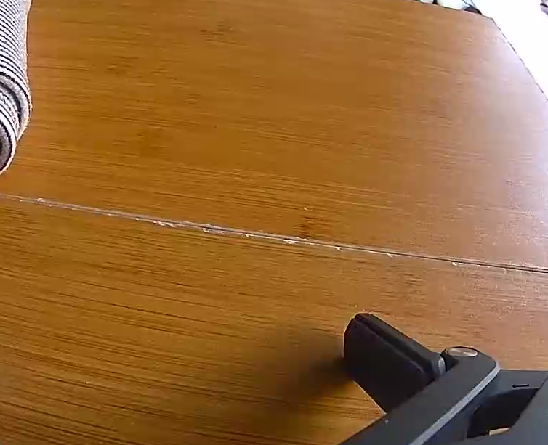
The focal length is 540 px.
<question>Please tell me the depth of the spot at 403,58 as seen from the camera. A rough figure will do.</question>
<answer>317 mm</answer>
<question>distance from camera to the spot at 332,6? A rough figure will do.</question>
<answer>363 mm</answer>
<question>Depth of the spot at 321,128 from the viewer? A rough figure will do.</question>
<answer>247 mm</answer>
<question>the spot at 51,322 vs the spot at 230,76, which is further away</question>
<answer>the spot at 230,76</answer>
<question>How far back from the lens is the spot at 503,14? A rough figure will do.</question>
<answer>2076 mm</answer>
